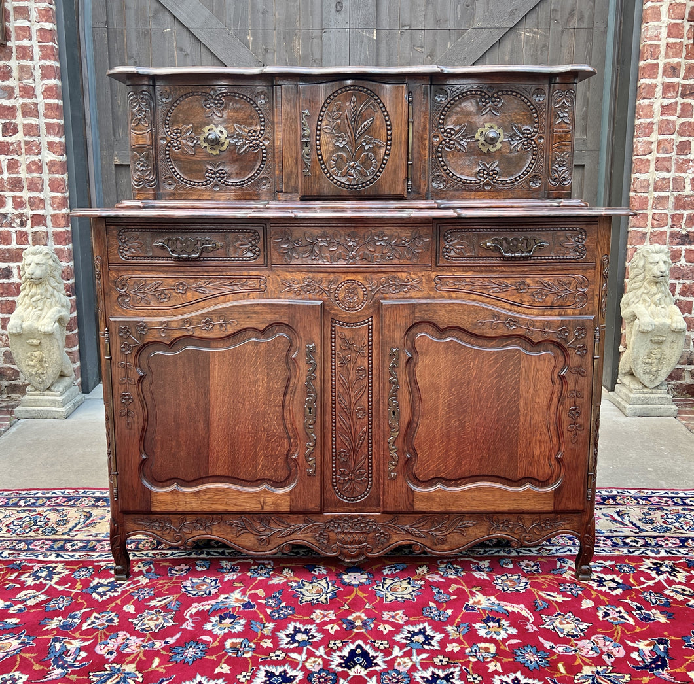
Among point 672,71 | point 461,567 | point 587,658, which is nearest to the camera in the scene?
point 587,658

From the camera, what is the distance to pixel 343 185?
2082 millimetres

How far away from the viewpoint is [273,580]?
222 cm

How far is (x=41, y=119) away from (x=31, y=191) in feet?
1.32

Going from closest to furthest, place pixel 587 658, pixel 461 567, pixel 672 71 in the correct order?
pixel 587 658 < pixel 461 567 < pixel 672 71

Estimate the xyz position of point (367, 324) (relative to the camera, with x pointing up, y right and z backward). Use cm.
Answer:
(5, 6, -210)

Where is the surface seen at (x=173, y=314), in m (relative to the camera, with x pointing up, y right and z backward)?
(0.09, -0.54, -2.09)

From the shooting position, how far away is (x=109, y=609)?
2.07m

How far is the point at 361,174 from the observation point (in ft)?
6.82

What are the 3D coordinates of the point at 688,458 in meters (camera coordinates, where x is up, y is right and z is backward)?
(-0.56, 1.63, -3.19)

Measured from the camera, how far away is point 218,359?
2.12 m

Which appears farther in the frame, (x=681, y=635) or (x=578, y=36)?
(x=578, y=36)

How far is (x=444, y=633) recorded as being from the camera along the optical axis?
1940mm

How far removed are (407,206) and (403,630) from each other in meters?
1.27

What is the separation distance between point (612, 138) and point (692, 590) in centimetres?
273

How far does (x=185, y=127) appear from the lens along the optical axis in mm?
2066

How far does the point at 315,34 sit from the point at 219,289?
241cm

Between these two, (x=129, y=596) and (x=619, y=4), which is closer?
(x=129, y=596)

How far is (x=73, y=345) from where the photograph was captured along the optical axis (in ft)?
13.1

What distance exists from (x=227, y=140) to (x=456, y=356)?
38.7 inches

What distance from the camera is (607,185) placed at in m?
4.01

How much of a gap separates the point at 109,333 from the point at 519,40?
306cm
